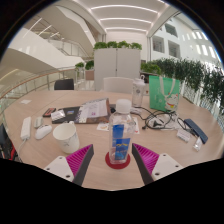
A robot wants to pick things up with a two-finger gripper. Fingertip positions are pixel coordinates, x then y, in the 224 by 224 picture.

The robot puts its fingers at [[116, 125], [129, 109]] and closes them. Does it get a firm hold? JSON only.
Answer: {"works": true}

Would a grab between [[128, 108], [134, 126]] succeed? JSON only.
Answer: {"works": true}

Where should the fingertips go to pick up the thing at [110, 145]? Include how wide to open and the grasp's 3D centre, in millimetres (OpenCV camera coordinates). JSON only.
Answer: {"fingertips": [[108, 117], [134, 115]], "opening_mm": 52, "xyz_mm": [19, 9, 170]}

